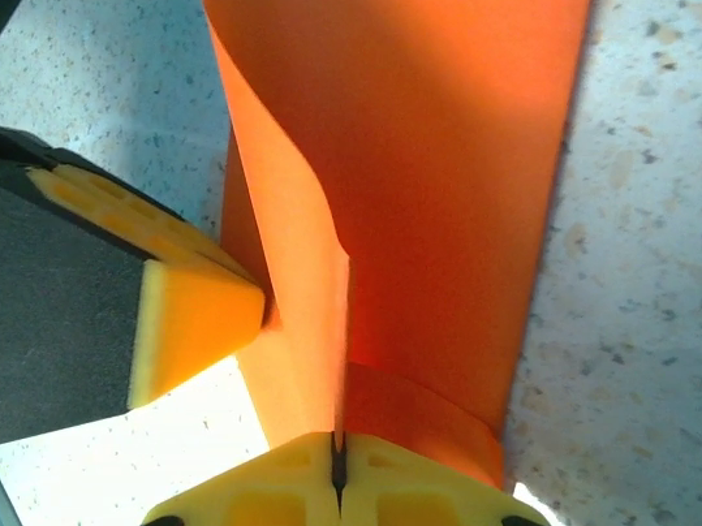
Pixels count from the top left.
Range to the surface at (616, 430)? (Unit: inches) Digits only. 3.3
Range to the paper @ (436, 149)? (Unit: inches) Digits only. 4.2
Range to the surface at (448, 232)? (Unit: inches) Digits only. 4.1
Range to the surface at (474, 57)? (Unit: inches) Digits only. 3.9
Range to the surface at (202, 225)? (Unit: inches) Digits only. 6.2
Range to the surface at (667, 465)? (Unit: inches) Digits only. 3.1
